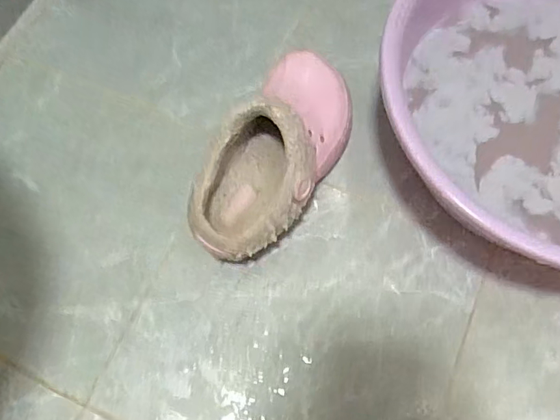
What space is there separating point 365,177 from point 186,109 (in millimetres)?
216

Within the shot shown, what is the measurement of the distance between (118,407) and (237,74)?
0.379m

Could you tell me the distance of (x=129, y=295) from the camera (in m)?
0.506

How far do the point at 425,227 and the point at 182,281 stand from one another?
25.5 cm

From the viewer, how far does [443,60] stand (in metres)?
0.527

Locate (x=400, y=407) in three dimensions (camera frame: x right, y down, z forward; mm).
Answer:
(111, 182, 469)

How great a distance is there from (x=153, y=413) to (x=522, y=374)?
345 millimetres

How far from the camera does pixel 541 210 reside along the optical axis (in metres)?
0.462

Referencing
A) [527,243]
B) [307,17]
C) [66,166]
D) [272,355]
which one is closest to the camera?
[527,243]

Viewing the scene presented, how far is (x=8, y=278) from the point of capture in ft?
1.678

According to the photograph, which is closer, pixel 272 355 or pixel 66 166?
pixel 272 355

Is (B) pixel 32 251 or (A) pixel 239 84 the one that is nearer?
(B) pixel 32 251

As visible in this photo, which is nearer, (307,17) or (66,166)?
(66,166)

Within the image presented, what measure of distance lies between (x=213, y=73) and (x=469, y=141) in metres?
0.297

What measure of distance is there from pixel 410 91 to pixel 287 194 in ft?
0.548

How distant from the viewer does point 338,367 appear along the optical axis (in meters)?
0.484

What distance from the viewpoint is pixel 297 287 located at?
0.513 meters

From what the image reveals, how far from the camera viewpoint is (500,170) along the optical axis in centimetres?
48.0

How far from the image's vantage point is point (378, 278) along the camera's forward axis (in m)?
0.510

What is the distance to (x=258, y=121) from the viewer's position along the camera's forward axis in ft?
1.761

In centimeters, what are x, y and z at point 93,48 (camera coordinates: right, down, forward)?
(-22.8, -19.8, 62.6)

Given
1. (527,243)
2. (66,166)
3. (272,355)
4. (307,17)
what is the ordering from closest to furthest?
(527,243)
(272,355)
(66,166)
(307,17)

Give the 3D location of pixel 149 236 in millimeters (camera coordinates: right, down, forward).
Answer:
(-136, 28, 530)
